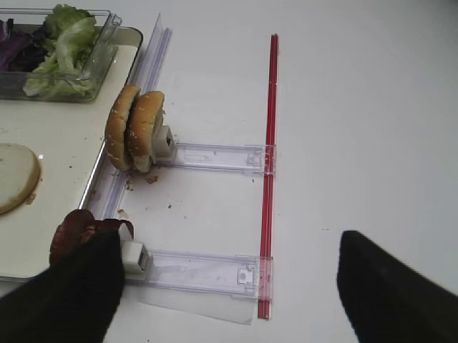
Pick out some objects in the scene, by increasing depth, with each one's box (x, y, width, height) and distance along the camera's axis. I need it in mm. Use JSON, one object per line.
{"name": "red strip", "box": [258, 34, 20, 285], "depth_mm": 310}
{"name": "sesame bun", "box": [126, 91, 39, 82], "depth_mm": 324}
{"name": "clear plastic pusher rail", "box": [126, 250, 147, 50], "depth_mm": 327}
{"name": "sesame bun", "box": [104, 85, 36, 86], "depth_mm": 334}
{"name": "round flatbread", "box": [0, 144, 40, 70], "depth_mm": 382}
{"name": "white tray", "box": [0, 28, 142, 251], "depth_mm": 423}
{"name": "clear plastic container", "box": [0, 9, 122, 93], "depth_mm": 449}
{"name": "green lettuce", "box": [24, 5, 73, 93], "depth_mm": 454}
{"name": "purple lettuce", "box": [0, 19, 49, 53], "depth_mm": 475}

